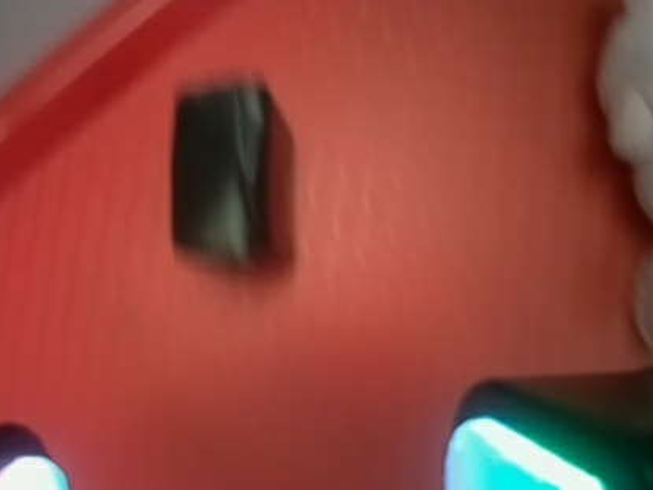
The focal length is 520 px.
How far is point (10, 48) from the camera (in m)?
0.164
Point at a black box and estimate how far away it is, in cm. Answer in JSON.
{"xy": [233, 176], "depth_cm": 11.1}
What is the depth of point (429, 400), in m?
0.151
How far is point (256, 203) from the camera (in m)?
0.112
